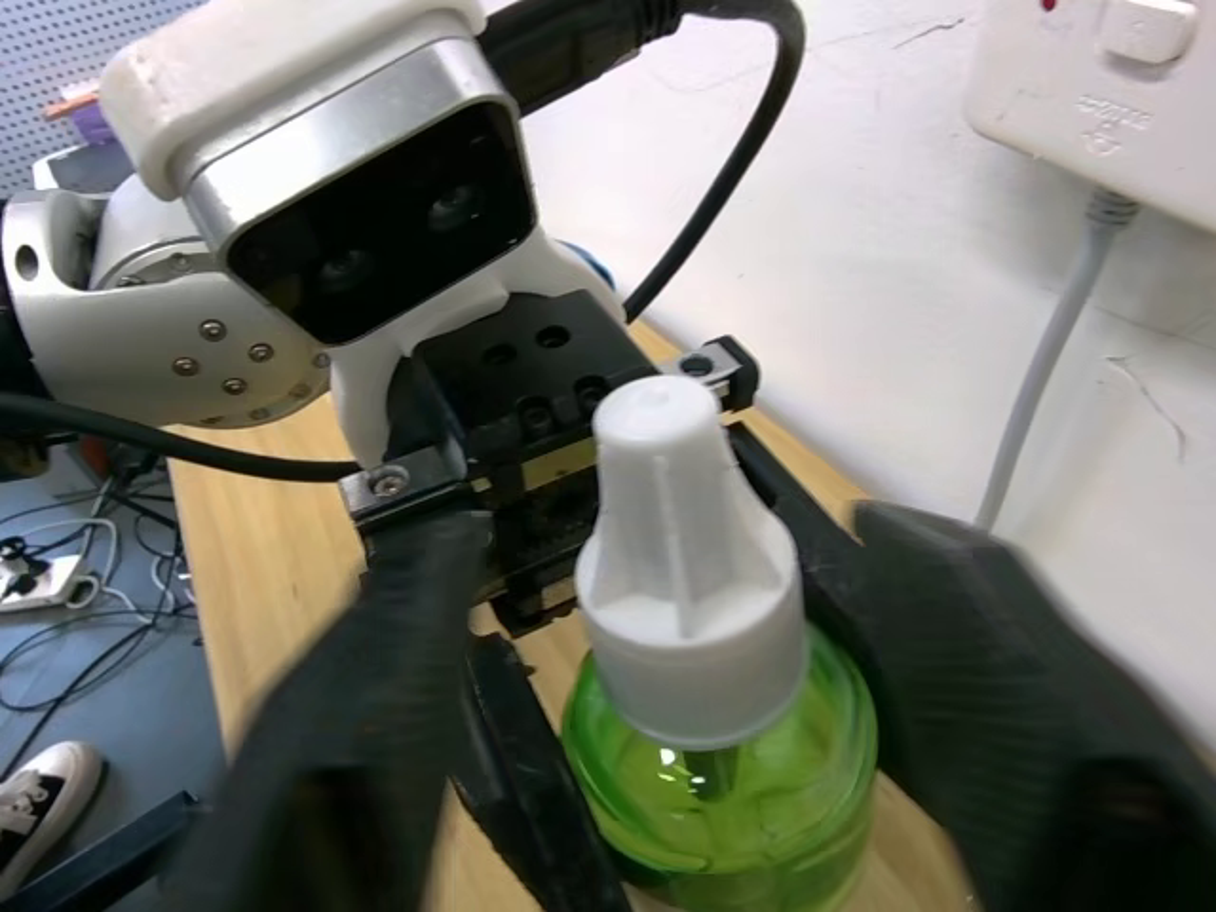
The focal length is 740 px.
What is the camera-relative position of the bottle, in centimetres, with the axes x right, y up, z backward? (1.3, -3.2, -8.8)
